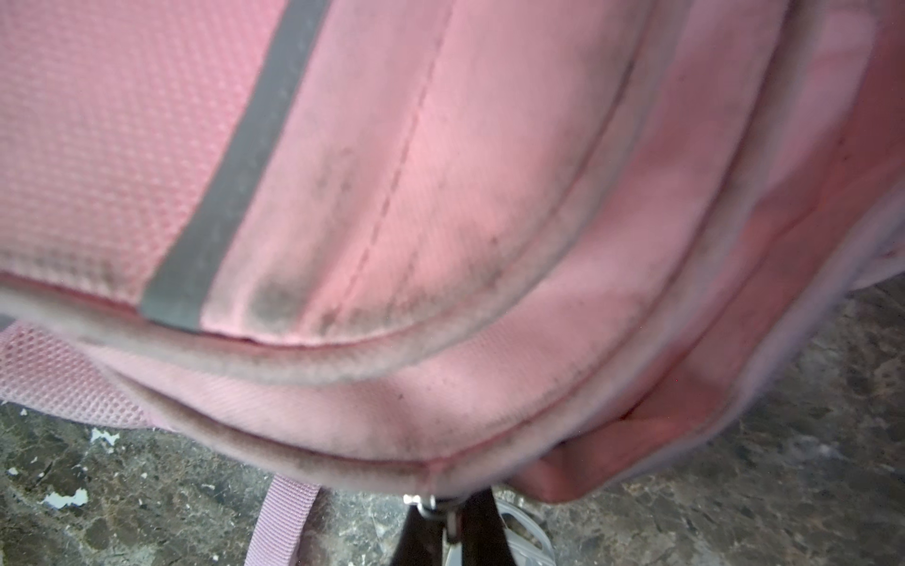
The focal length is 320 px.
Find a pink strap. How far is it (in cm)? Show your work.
Position in the image: (290, 496)
Edges: (258, 518), (301, 531)
Size in pixels = sqrt((301 - 258)**2 + (531 - 518)**2) = 45 px
Physical size ~ 2.3 cm
Distance = focal length * physical size / size in pixels = 320 * 2.3 / 45 = 16.4 cm
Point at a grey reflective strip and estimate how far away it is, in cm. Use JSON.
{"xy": [205, 227], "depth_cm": 5.1}
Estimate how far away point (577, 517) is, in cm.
13.3
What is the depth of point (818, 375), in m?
0.119
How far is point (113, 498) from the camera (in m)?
0.176
